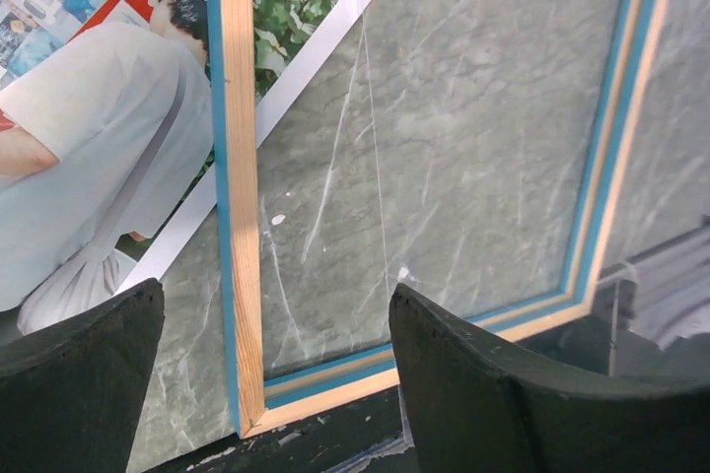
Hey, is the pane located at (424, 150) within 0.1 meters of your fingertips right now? no
